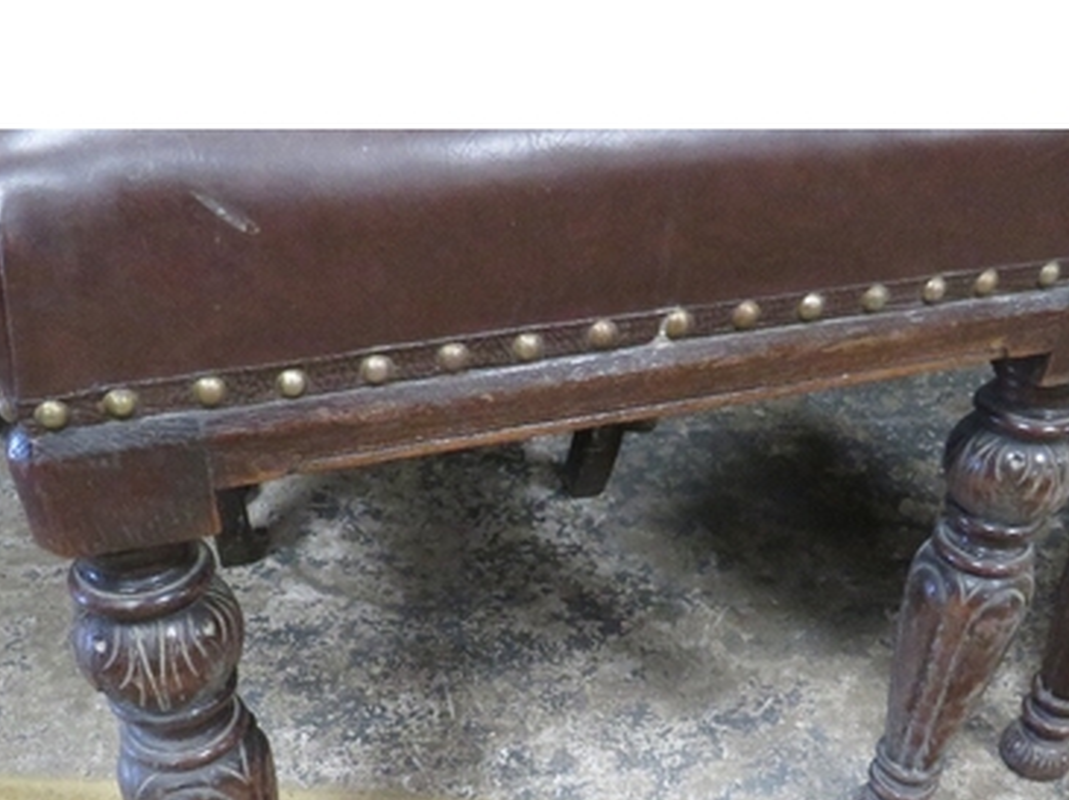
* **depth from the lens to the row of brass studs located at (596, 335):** 764 mm
